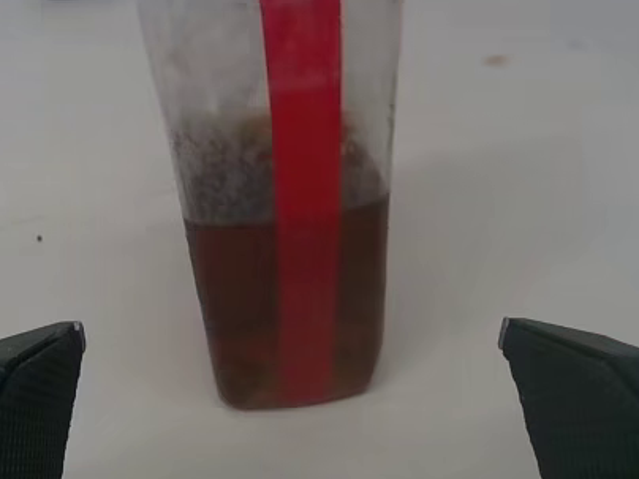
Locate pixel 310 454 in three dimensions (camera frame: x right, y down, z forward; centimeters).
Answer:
(-0.2, 5.0, 14.2)

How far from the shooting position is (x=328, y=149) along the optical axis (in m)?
0.124

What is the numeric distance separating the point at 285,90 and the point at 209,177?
0.076 ft

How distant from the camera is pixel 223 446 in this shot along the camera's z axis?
0.142m

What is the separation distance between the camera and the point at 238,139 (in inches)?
4.76

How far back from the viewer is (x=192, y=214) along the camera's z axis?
13.1 cm

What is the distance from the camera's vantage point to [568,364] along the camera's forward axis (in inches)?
3.41

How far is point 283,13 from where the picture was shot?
11.0 centimetres

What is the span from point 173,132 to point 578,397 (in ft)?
0.284

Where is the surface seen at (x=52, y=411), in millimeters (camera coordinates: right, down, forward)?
(-37, 24, 82)

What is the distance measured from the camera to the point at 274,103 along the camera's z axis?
0.387 feet

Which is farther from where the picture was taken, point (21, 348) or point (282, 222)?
point (282, 222)

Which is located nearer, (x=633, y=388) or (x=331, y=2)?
(x=633, y=388)

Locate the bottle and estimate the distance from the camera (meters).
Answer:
[287, 154], 0.123 meters

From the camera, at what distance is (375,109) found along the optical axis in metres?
0.125

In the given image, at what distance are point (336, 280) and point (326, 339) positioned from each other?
15 millimetres
